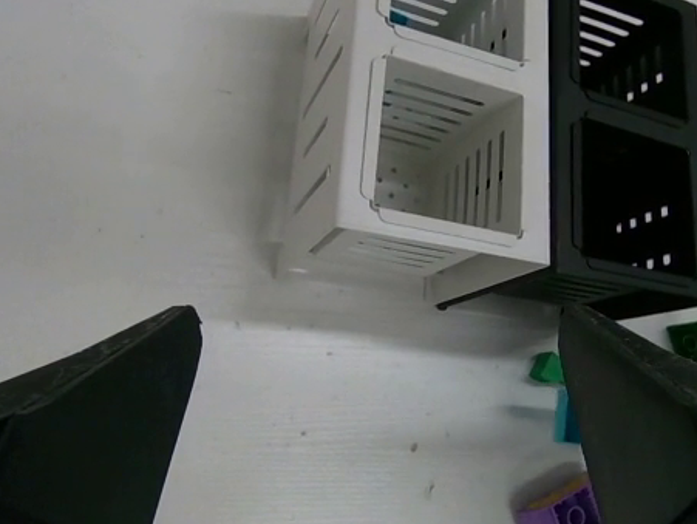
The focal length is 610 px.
I need the actual distance from the surface at <20, 240> to the surface at <589, 14>, not the on-screen one. I need it in m. Answer: 0.353 metres
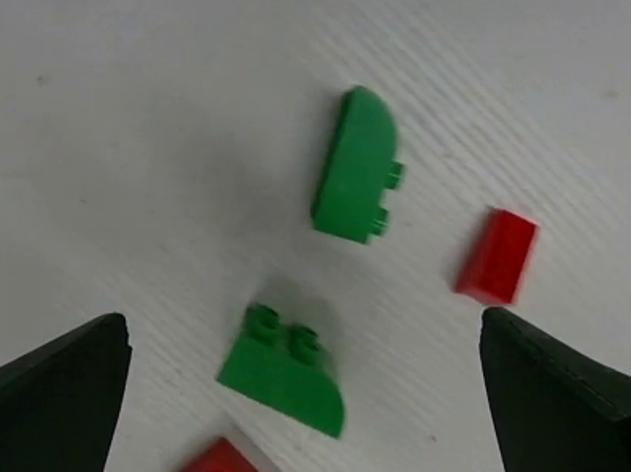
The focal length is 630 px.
I need the actual distance from the surface at <164, 313> to the surface at <69, 99>, not the on-screen one. I need it in m. Answer: 0.084 metres
